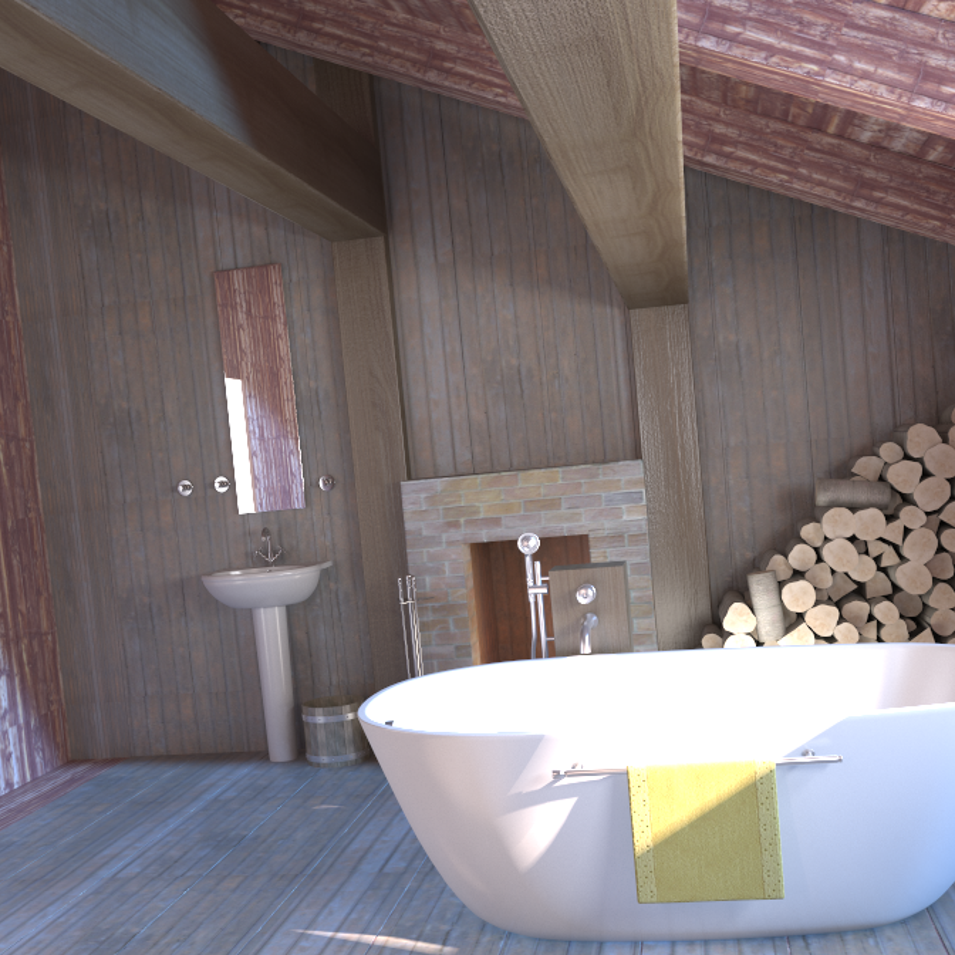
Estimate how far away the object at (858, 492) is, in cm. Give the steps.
Edge pixels: (814, 490), (892, 496)
Real span ≈ 32.8 cm
Span in pixels = √((892 − 814)² + (496 − 490)²) = 78 px
Focal length ≈ 1260 px
Distance = focal length × real span / span in pixels = 1260 × 32.8 / 78 = 529.8 cm
